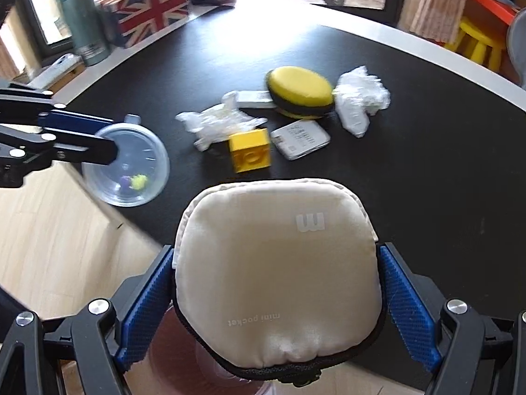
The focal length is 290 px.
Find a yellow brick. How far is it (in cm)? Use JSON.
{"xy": [248, 148], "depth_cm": 24.1}
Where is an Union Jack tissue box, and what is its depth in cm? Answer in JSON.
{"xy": [132, 16], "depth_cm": 40.3}
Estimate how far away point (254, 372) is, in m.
0.087
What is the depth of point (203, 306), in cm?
9.3
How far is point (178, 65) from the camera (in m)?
0.383
